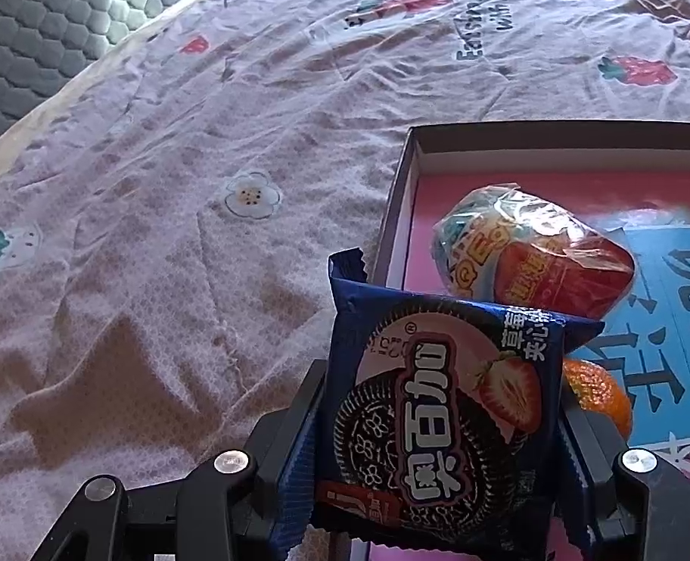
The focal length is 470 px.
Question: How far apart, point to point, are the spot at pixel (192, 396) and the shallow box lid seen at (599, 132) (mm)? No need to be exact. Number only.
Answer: 246

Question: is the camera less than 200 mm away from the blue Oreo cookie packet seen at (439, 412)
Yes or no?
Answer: Yes

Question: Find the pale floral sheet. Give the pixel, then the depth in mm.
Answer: (144, 224), 259 mm

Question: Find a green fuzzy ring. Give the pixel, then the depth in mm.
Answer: Not in frame

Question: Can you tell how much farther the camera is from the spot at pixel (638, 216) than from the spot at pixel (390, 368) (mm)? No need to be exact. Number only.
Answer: 103

